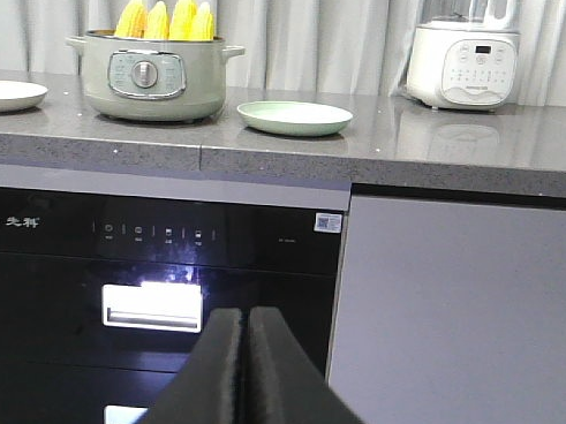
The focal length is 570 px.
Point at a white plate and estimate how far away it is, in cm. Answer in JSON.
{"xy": [285, 111], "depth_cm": 105.5}
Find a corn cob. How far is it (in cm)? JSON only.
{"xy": [203, 24], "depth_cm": 101.1}
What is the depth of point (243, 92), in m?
1.353
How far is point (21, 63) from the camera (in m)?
1.461
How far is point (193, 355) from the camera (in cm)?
9.5
